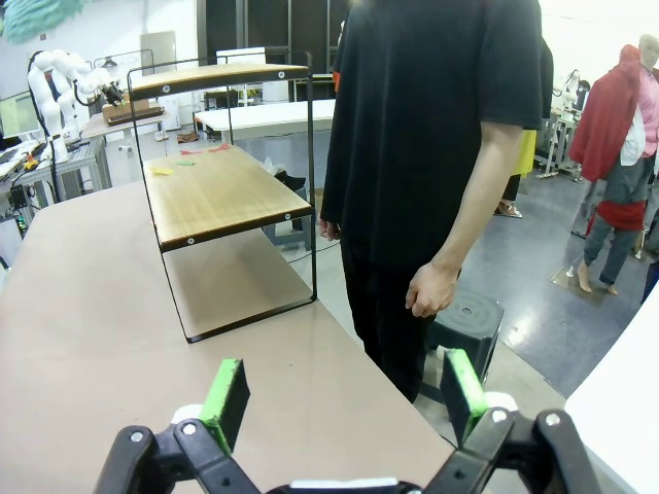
### From the camera's point of view, which is nearer: point (254, 25) or the black shirt near (432, 154)?
the black shirt near (432, 154)

### Tell me: point (272, 108) or point (339, 431), which is nearer the camera?
point (339, 431)

### Compare the depth of point (610, 32) and point (441, 36). Which is farther?
point (610, 32)

